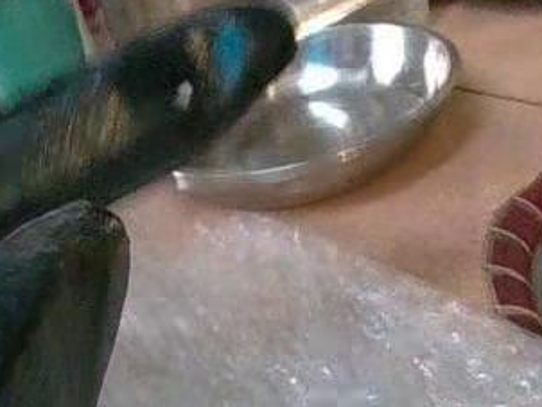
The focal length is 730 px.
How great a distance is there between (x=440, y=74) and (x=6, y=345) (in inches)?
11.50

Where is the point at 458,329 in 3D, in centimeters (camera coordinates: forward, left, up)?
(20.2, -5.3, -3.6)

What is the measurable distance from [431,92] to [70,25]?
273 mm

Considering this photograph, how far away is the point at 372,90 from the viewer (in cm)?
37.4

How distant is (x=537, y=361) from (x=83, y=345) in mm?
136

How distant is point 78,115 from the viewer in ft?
0.50

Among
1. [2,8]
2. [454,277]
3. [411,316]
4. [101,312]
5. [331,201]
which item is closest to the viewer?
[101,312]

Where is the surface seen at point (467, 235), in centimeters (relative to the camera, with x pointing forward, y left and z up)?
(26.6, -7.4, -1.2)

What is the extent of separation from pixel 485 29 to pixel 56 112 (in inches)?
13.06

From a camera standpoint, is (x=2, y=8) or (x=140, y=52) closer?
(x=140, y=52)

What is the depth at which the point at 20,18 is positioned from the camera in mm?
474

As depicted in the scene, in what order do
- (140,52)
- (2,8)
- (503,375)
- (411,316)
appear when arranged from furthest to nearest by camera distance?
(2,8)
(411,316)
(503,375)
(140,52)

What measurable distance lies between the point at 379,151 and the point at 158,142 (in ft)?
0.50

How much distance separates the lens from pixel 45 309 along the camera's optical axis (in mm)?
73

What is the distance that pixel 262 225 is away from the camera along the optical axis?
0.28 metres

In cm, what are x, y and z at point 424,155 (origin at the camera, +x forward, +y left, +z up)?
(32.5, -7.0, 2.2)

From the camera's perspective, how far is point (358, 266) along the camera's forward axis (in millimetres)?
243

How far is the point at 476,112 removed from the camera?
34.5cm

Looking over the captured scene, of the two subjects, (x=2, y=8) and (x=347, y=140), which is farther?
(x=2, y=8)

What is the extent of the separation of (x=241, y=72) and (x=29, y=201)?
0.05 meters

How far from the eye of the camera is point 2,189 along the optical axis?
148 mm

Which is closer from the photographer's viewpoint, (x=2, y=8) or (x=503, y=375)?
(x=503, y=375)

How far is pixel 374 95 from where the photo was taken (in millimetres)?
370
